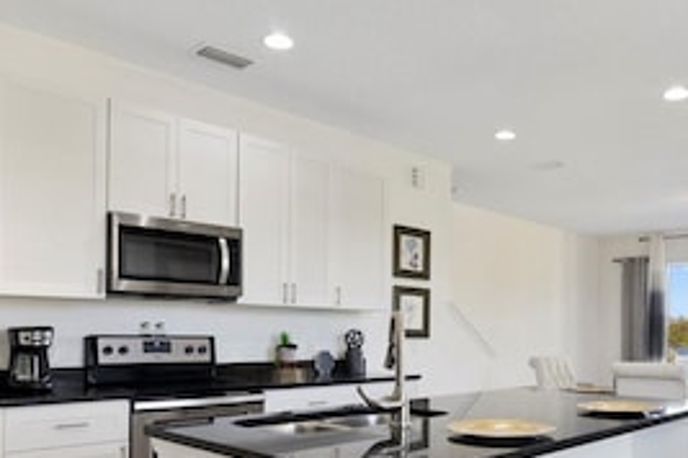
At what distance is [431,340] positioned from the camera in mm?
5542

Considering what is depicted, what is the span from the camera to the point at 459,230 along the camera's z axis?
7.41m

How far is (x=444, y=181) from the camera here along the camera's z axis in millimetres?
5705

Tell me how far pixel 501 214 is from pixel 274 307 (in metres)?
4.22

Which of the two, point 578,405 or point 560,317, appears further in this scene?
point 560,317

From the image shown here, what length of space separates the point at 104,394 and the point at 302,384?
1117 millimetres

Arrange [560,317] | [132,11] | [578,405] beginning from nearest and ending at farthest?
[578,405], [132,11], [560,317]

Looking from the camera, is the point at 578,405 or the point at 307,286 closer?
the point at 578,405

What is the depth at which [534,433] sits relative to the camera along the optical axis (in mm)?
1796

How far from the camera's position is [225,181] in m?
4.09

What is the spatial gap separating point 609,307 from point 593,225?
1.43 m

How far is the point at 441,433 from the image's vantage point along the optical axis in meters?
1.91

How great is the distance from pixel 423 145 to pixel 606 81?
5.68 feet

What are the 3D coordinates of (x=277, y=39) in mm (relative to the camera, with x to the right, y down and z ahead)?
(-277, -893, 3601)

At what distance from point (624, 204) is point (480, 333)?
2.11 meters

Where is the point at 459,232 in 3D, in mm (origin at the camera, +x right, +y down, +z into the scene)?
(1346, 76, 7410)

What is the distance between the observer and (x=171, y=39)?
3709 mm

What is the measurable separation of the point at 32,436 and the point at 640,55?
133 inches

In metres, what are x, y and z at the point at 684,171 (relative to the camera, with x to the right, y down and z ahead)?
(2.97, -0.50, 5.54)

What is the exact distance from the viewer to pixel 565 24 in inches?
125

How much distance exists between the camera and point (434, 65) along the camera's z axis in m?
3.77

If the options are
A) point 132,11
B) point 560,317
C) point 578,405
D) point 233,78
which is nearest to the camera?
point 578,405
